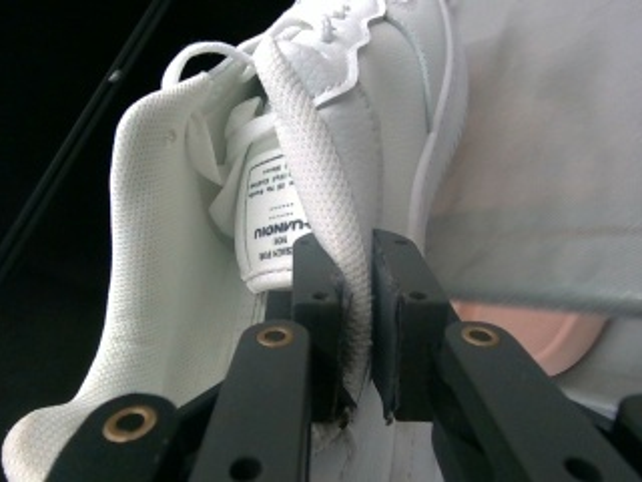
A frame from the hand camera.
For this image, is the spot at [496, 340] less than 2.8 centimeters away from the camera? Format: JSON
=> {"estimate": false}
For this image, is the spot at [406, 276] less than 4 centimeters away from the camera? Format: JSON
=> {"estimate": false}
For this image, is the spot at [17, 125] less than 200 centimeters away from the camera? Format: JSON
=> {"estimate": true}
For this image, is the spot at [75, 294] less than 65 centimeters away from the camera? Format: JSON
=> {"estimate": false}
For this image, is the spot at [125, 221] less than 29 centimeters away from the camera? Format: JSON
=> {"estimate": true}
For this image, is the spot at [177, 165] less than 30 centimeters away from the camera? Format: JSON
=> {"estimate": true}
